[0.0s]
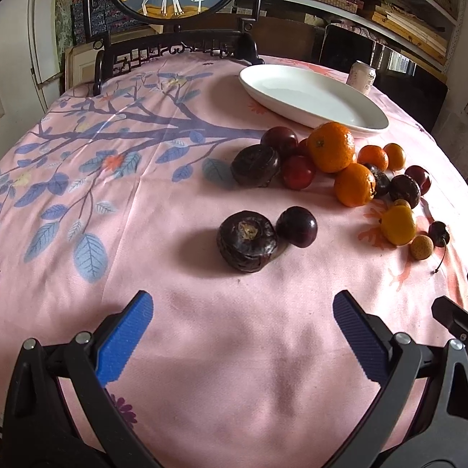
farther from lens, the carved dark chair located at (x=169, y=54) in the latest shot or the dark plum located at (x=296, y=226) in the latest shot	the carved dark chair
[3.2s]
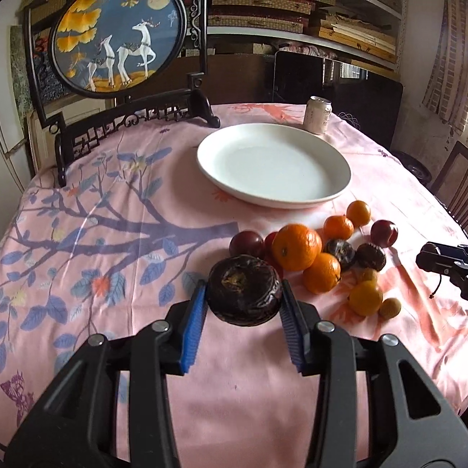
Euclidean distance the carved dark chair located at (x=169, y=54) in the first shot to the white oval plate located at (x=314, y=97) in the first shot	345 mm
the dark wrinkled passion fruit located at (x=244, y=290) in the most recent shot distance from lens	103 mm
